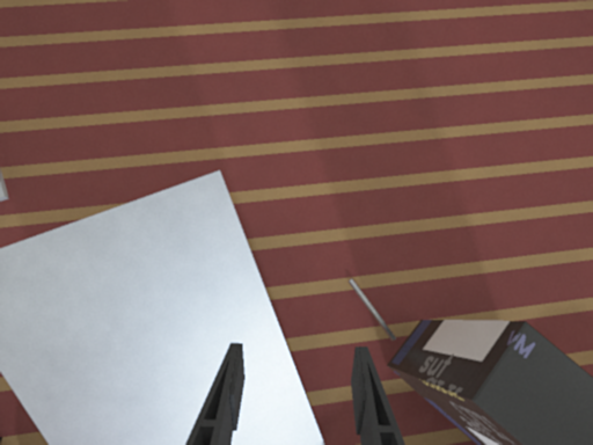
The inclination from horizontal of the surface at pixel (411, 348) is 90 deg.
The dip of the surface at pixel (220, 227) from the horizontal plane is 29 deg.
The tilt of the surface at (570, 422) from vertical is 90 deg.
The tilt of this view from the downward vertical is 14 deg.
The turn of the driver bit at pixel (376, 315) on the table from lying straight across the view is 54 deg.
